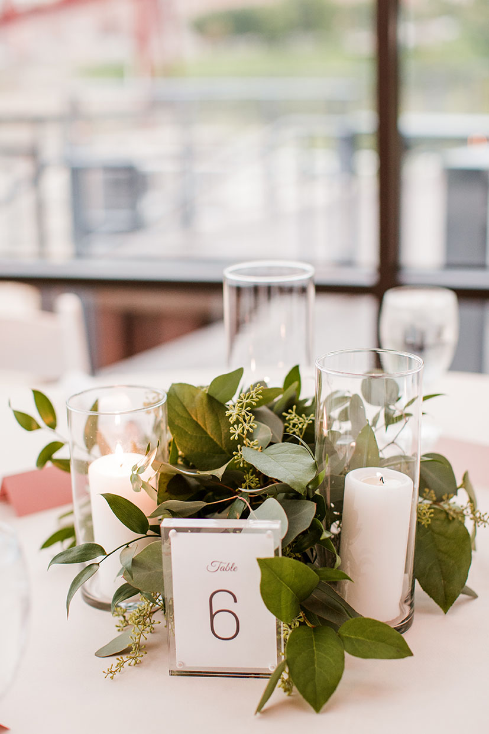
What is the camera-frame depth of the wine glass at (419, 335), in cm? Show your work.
Edge pixels: (425, 288), (425, 388)
True span parallel to the image plane ≈ 15.2 cm
Span in pixels = 388 - 288 = 100 px
Focal length ≈ 780 px
Depth = focal length · true span / span in pixels = 780 · 15.2 / 100 = 118.6 cm
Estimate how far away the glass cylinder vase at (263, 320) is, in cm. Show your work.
Edge pixels: (270, 260), (270, 386)
True span parallel to the image plane ≈ 16.8 cm
Span in pixels = 386 - 260 = 126 px
Depth = focal length · true span / span in pixels = 780 · 16.8 / 126 = 104.0 cm
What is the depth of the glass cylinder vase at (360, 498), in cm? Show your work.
Edge pixels: (369, 349), (369, 617)
True span parallel to the image plane ≈ 22.2 cm
Span in pixels = 617 - 349 = 268 px
Depth = focal length · true span / span in pixels = 780 · 22.2 / 268 = 64.6 cm
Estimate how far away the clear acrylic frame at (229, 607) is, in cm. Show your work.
Edge pixels: (221, 519), (221, 676)
True span parallel to the image plane ≈ 12.1 cm
Span in pixels = 676 - 519 = 157 px
Depth = focal length · true span / span in pixels = 780 · 12.1 / 157 = 60.1 cm
